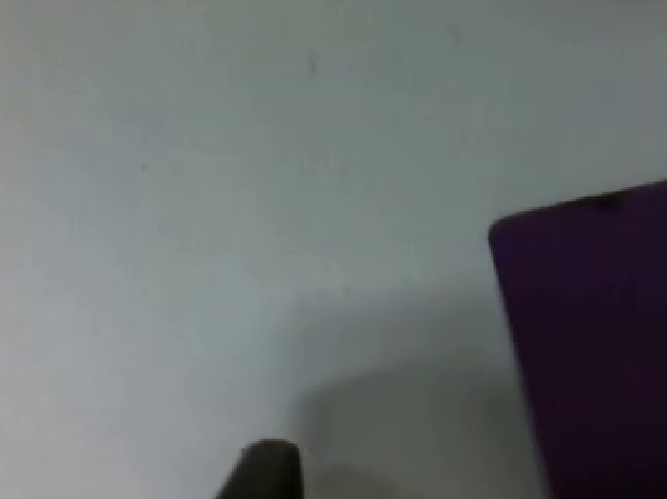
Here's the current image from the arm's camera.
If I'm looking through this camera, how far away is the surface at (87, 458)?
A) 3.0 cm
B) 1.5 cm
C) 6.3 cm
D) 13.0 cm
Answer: D) 13.0 cm
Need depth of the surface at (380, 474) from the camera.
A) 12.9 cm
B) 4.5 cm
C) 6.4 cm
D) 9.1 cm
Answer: A) 12.9 cm
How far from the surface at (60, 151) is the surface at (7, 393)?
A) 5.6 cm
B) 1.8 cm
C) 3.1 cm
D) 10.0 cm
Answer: C) 3.1 cm
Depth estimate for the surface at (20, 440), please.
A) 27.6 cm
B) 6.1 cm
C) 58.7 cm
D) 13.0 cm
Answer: D) 13.0 cm
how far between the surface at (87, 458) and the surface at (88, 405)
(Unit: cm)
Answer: 0.7 cm.
